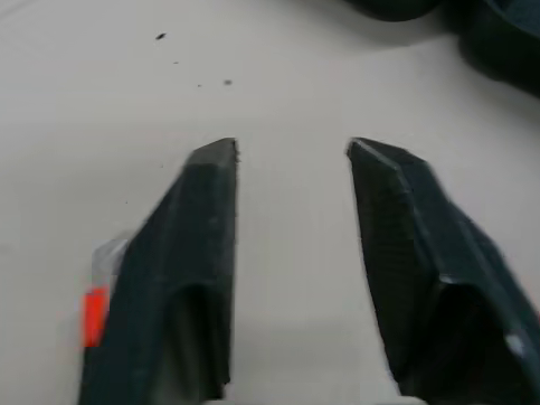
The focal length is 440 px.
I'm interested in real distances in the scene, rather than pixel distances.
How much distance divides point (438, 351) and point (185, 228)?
41 mm

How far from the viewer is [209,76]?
22.9cm

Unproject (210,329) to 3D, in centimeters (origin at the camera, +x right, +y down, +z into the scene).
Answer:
(-0.8, 1.8, 6.2)

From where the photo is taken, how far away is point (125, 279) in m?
0.061

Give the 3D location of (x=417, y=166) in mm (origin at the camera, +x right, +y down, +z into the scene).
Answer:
(25, -6, 73)

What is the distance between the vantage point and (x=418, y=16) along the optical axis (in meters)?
0.234

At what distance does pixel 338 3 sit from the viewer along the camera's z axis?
0.246m

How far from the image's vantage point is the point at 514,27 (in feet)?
0.628

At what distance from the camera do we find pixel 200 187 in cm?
7.0

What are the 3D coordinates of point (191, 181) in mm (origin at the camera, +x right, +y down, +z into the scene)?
(-13, -3, 71)

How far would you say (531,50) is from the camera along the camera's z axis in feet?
0.635

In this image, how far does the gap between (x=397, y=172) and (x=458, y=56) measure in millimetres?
187

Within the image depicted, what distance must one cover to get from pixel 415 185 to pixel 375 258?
0.057ft

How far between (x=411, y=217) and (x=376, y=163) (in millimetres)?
17

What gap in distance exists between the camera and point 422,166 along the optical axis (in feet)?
0.240

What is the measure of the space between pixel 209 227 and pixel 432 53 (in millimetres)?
204

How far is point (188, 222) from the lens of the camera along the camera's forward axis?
64mm
